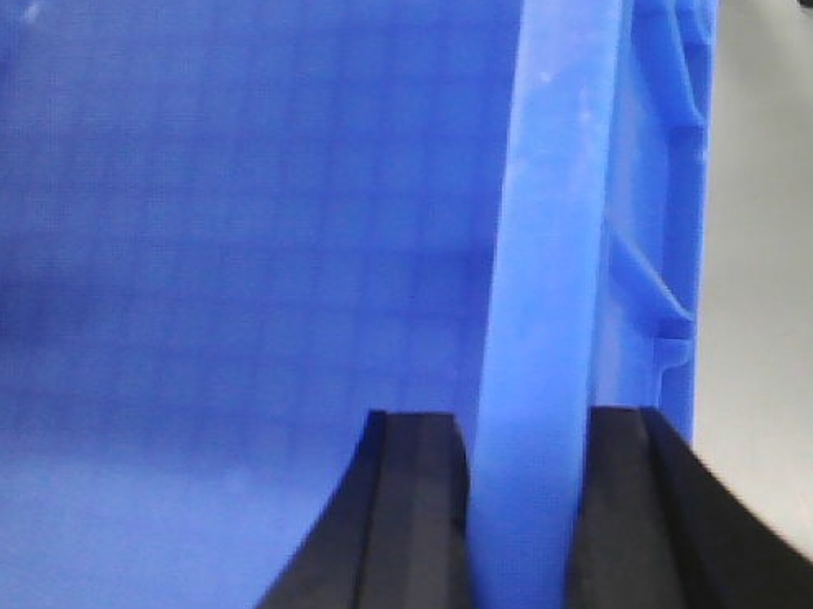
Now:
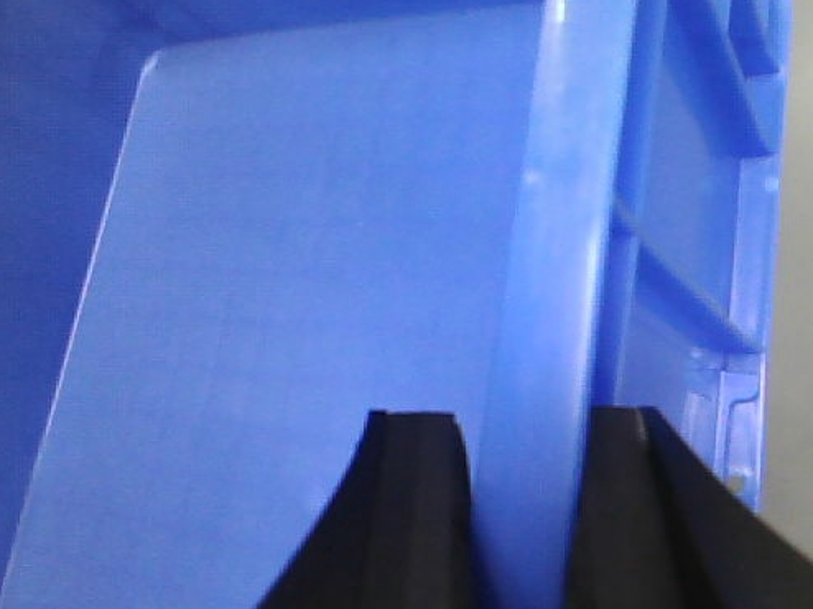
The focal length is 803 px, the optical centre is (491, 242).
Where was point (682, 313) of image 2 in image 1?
[633, 306]
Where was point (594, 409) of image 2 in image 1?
on the gripper
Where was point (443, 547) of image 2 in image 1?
on the gripper
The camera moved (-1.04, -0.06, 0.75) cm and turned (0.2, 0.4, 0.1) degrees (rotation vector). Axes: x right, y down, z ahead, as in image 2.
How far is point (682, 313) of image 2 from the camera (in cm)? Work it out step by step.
Match in image 1: (633, 306)
Lens distortion: small
With the camera's turn undone = (633, 306) rotated by (-0.2, -0.4, -0.1) degrees = (627, 308)
Disparity in x = 627 - 682 = -55 px
Pixels from centre = 627 - 491 = 136 px
Depth = (focal length · move right - pixels from centre · move ahead) / disparity = (803 · (-1.04) - 136 · 0.75) / (-55) = (-835.12 - 102) / (-55) = -937.12 / (-55) = 17.0 cm
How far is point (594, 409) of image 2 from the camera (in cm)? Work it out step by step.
Match in image 1: it moves with the camera, so can't triangulate
Depth ≈ 10.8 cm
